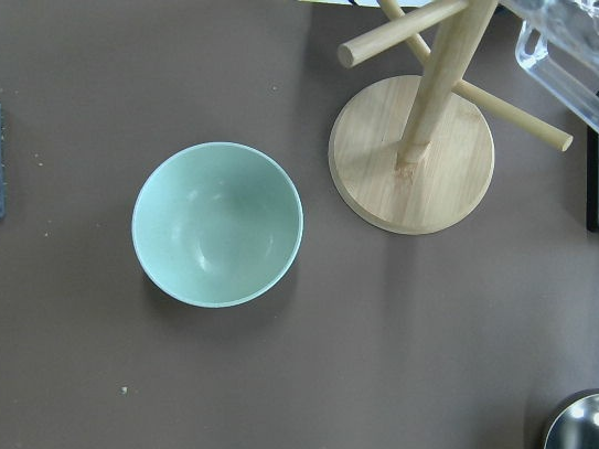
the pale green bowl depth value (m) = 0.446
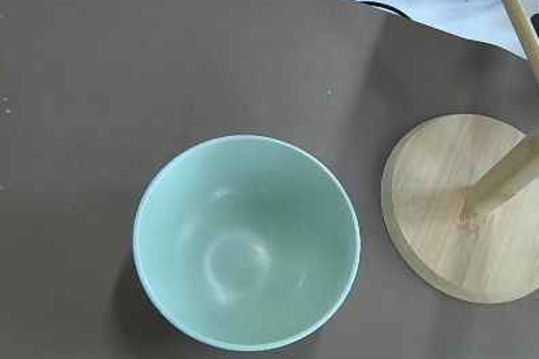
the pale green bowl depth value (m) = 0.419
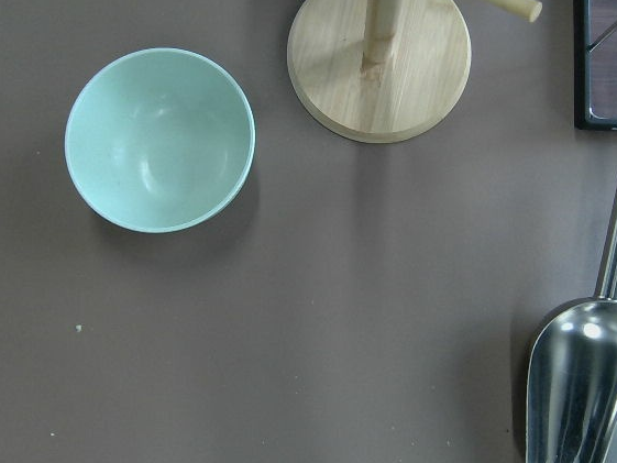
the metal scoop depth value (m) = 0.360
